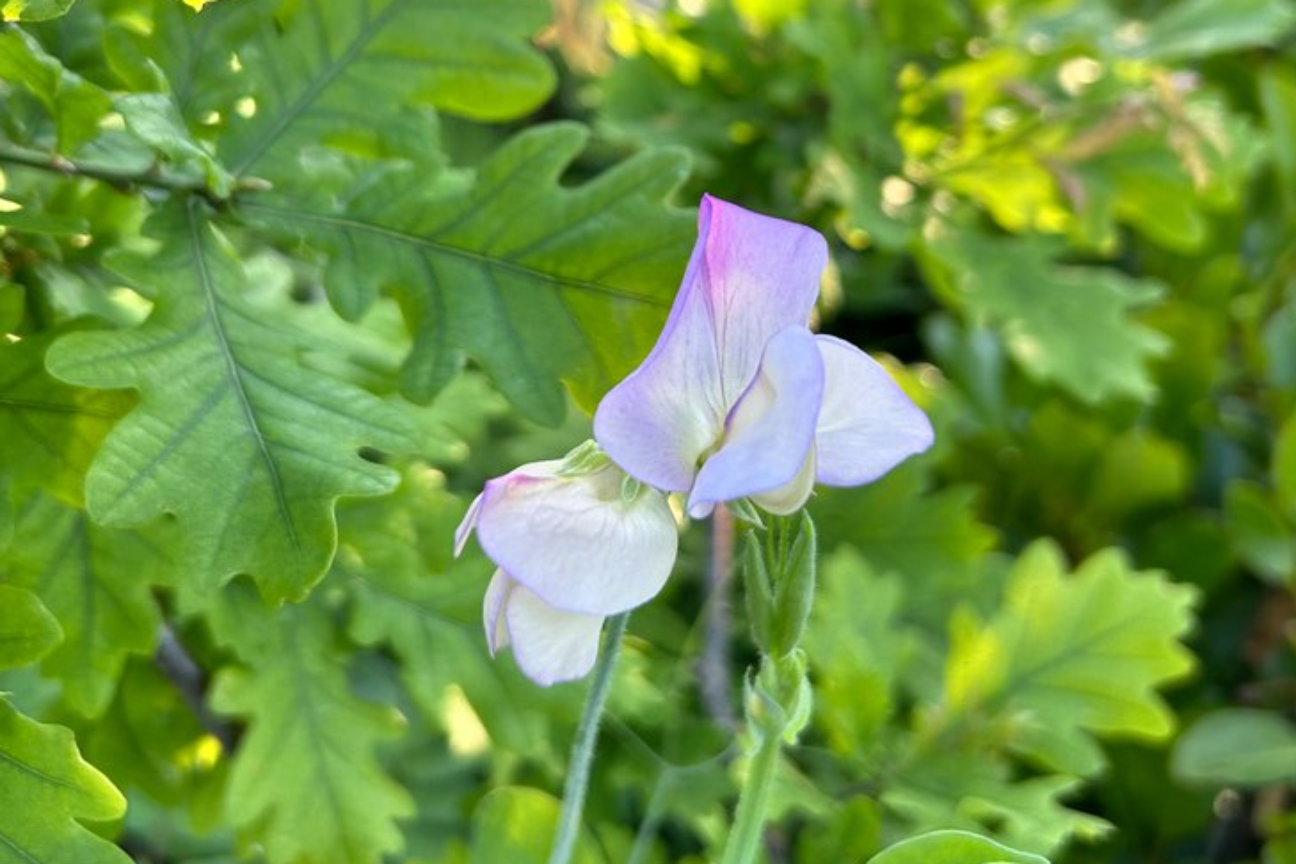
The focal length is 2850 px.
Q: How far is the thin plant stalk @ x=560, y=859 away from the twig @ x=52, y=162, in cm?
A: 11.9cm
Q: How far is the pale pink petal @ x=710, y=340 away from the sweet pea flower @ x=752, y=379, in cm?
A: 0.7cm
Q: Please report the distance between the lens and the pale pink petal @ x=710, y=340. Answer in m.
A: 0.354m
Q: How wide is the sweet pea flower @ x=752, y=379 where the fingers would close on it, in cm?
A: 3.9cm
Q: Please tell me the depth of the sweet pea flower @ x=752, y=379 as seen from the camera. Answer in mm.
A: 352mm
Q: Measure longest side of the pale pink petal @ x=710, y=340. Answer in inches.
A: 1.4in
